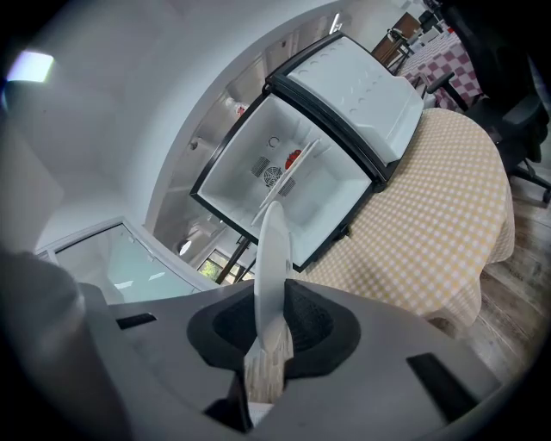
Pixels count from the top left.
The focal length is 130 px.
<question>How far from the camera would you say the spot at pixel <351, 255> is?
a. 703 millimetres b. 350 millimetres</question>
<answer>b</answer>
<question>Tell me how far into the scene the spot at pixel <374, 217> sits, measured from the camera.
a. 346 millimetres b. 676 millimetres c. 1320 millimetres d. 2576 millimetres</question>
<answer>a</answer>
<question>In the actual world, the spot at pixel <374, 217> is how far from the spot at pixel <351, 255>?
a. 45 millimetres b. 138 millimetres c. 78 millimetres d. 242 millimetres</question>
<answer>b</answer>
<question>Could you estimate how far the spot at pixel <235, 193> is from the camera?
a. 582 millimetres b. 934 millimetres</question>
<answer>a</answer>
<question>What's the distance from my viewpoint to the spot at pixel <176, 232>?
a. 5519 millimetres b. 3325 millimetres c. 1207 millimetres d. 2003 millimetres</question>
<answer>b</answer>
<question>What's the distance from my viewpoint to the spot at pixel <162, 215>?
a. 6144 millimetres b. 2804 millimetres c. 1280 millimetres d. 13461 millimetres</question>
<answer>b</answer>
<question>What distance separates the spot at pixel <308, 101> from the camera?
a. 438 millimetres b. 272 millimetres</question>
<answer>b</answer>
<question>What's the distance from my viewpoint to the spot at pixel <199, 280>?
a. 2487 millimetres b. 9866 millimetres c. 4953 millimetres d. 1248 millimetres</question>
<answer>d</answer>
